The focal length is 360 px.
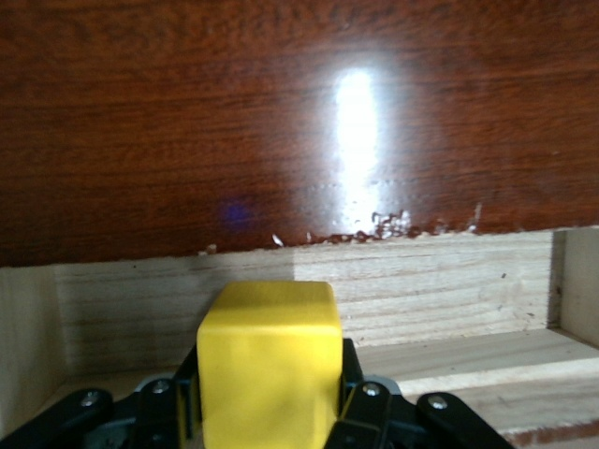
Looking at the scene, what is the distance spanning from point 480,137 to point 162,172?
4.21 inches

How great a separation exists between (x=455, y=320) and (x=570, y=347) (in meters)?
0.065

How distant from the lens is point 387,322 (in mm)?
221

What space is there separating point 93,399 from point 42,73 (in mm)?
98

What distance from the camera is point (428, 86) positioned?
0.121 metres

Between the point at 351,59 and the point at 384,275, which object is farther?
the point at 384,275

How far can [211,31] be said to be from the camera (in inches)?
4.37

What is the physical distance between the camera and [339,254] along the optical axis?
21.2 centimetres

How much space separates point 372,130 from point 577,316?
7.96 inches

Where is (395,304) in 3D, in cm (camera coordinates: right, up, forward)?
(5.7, -4.8, 22.0)

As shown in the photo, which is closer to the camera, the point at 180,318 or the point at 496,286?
the point at 180,318

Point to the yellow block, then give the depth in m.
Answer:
(270,359), 0.122 m

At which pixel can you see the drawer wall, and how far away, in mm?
[440,282], 223 mm

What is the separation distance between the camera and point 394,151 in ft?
0.398

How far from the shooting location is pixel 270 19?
0.370ft

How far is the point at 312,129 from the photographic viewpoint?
11.7 centimetres

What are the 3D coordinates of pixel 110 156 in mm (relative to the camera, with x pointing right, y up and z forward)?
(-59, 21, 110)

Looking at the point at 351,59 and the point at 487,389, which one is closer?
the point at 351,59

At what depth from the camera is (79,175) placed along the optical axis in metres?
0.110
